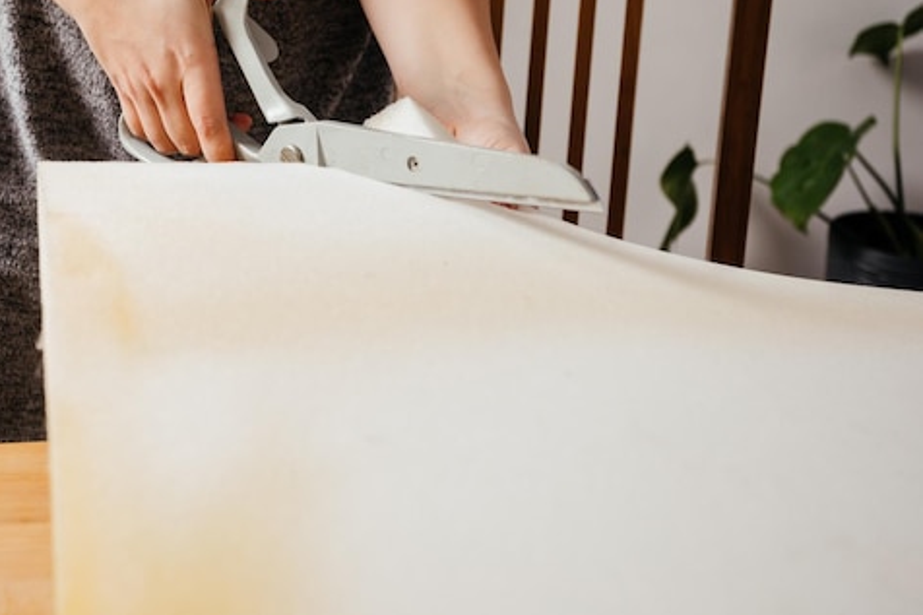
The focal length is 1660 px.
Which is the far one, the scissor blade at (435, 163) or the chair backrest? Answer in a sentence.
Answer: The chair backrest is further.
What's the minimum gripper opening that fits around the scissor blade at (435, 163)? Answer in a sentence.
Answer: I'd say 27 mm.
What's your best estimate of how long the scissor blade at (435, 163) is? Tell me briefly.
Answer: Estimated 174 mm.
